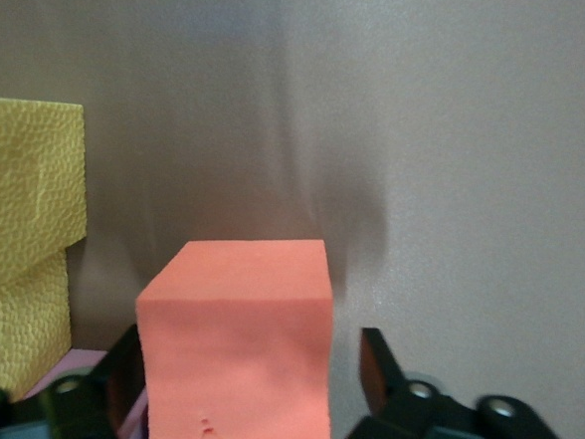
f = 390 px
The separation between the fingertips and the orange block seen at (236, 314) measures 6 cm.
Relative to the jaws, the side-to-side position of the yellow block seen at (22, 150) is 8 cm left.
For pointing at the yellow block seen at (22, 150), the required shift in the wrist image is up.
